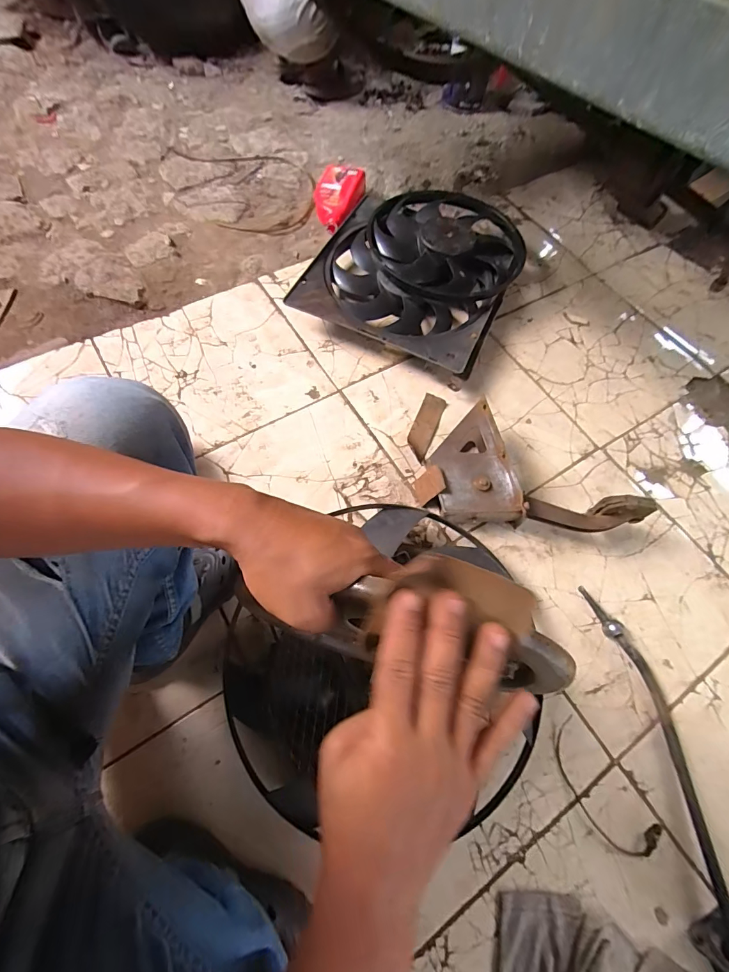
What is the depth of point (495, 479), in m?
0.708
